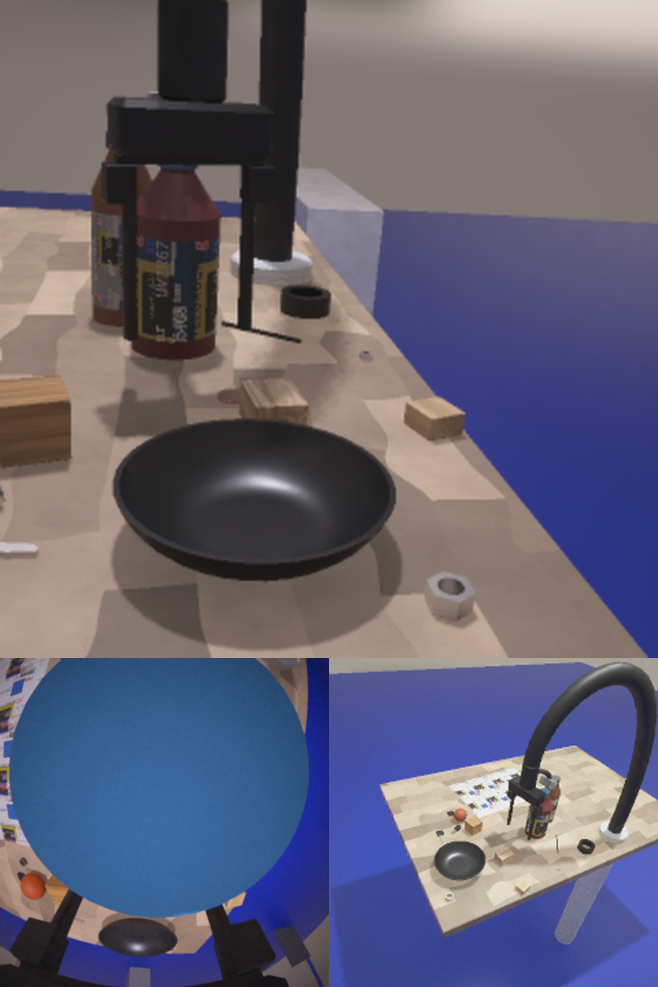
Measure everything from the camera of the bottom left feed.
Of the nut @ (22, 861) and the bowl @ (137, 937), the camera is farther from the bowl.
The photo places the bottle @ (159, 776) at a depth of 1.2 cm.
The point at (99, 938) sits 21.7 cm from the camera.
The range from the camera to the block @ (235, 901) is 22.2 cm.
